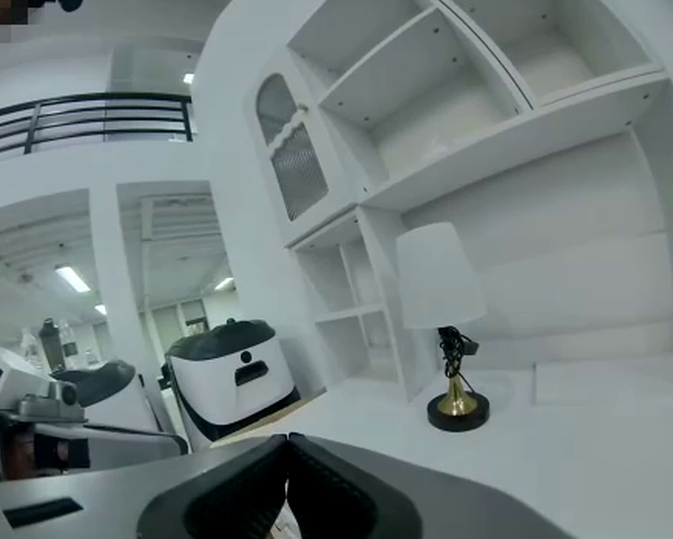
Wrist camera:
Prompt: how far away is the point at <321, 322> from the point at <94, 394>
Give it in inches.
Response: 31.2 in

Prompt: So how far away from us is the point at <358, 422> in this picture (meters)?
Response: 0.485 m

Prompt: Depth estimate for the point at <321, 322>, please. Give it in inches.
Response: 29.0 in

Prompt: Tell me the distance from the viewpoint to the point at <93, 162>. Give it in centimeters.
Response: 121.0 cm

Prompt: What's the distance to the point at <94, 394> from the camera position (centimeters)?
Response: 41.6 cm

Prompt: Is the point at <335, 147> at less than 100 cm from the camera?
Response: Yep

